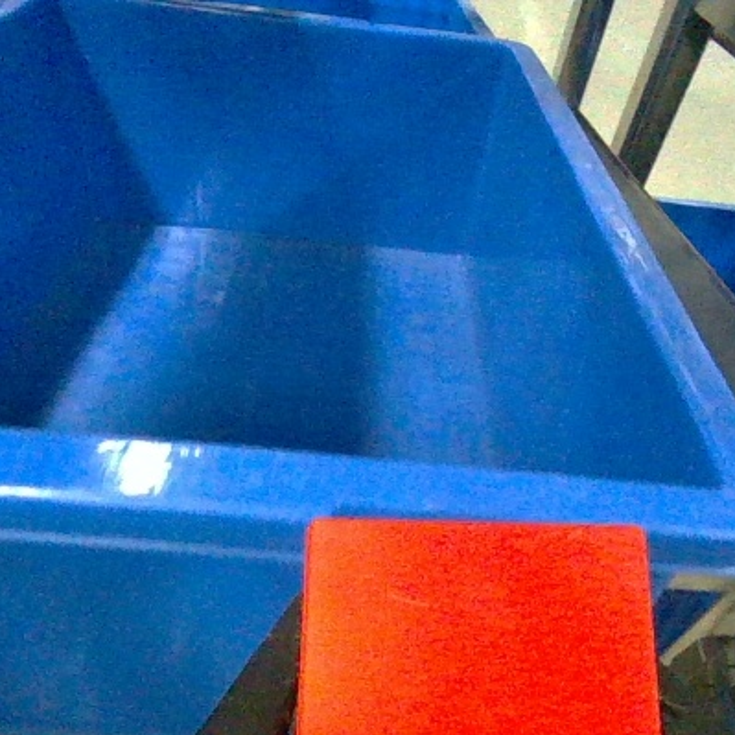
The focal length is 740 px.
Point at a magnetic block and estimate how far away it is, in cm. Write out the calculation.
Position in the image: (472, 699)
Edges: (297, 700), (658, 700)
Apparent size = 658 − 297 = 361 px
Real size ≈ 3.5 cm
Depth = focal length × real size / apparent size = 740 × 3.5 / 361 = 7.2 cm
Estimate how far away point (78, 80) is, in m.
0.534
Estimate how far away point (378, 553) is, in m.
0.074
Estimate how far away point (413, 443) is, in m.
0.453
